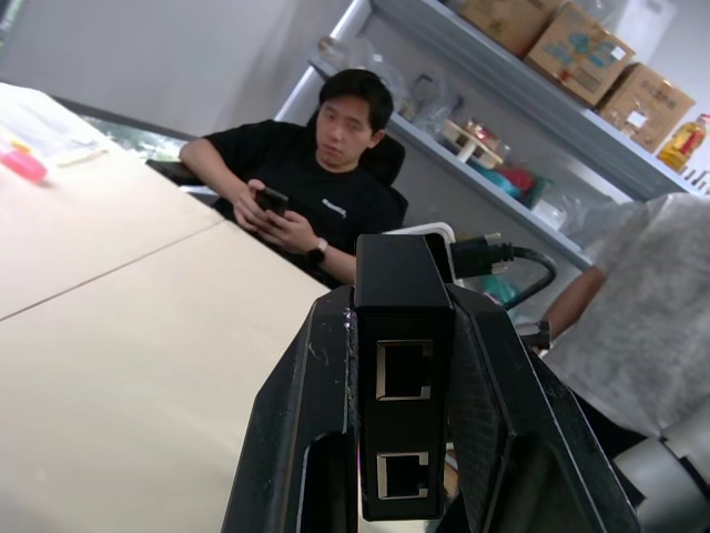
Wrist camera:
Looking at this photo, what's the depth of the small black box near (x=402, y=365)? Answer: 8.4 centimetres
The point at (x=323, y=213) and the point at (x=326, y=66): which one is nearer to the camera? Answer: The point at (x=323, y=213)
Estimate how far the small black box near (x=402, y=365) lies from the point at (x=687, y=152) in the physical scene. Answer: 185.9 centimetres
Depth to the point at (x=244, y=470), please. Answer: 5.9 centimetres
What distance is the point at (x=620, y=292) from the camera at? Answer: 97.4 centimetres
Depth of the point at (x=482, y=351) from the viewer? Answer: 6.9 centimetres
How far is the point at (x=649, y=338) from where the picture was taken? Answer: 91.2 centimetres
